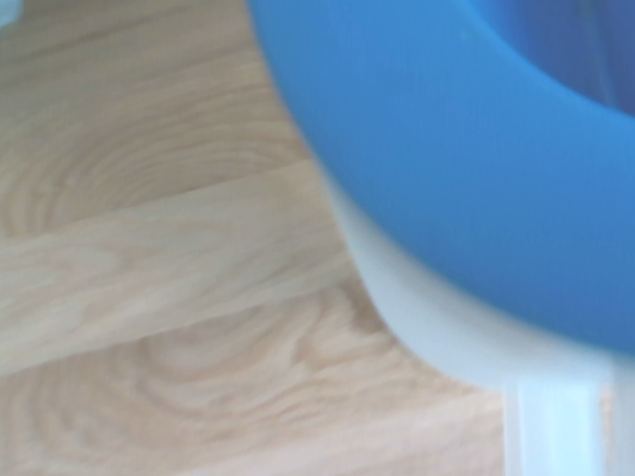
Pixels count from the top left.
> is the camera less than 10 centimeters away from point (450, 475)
No
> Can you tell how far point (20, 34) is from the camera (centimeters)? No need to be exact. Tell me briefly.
Roughly 36 centimeters.
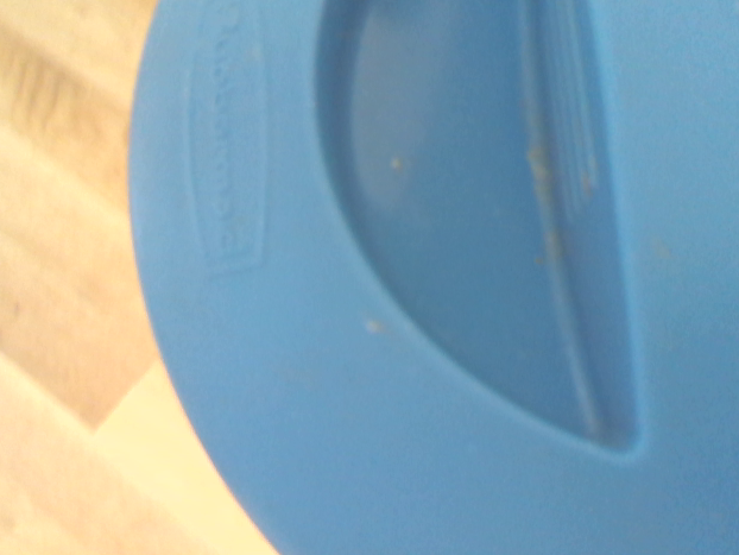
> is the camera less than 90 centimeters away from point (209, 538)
Yes
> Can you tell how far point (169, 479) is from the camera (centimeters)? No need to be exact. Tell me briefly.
Roughly 37 centimeters.
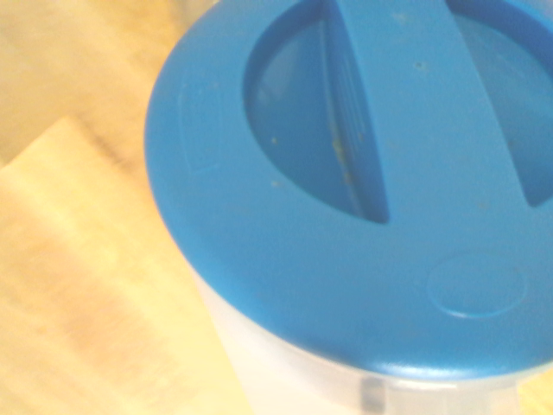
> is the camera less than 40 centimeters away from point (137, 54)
Yes
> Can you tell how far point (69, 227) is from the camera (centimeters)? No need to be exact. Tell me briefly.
Roughly 34 centimeters.
